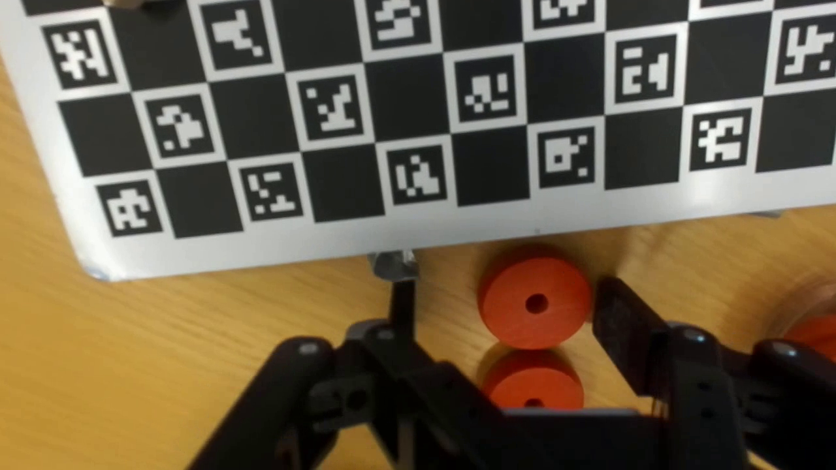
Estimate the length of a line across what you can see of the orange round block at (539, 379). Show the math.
True size ≈ 3.3 cm
Opposite edges: (485, 378), (580, 381)
Apparent size = √((580 - 485)² + (381 - 378)²) = 95 px
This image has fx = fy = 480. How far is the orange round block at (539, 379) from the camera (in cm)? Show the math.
Depth = focal length · true size / apparent size = 480 · 3.3 / 95 = 16.7 cm
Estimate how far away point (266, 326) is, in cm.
17.1
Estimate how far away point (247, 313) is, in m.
0.17
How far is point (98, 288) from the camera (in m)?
0.16
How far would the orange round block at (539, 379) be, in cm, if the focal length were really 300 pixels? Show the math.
Depth = focal length · true size / apparent size = 300 · 3.3 / 95 = 10.4 cm
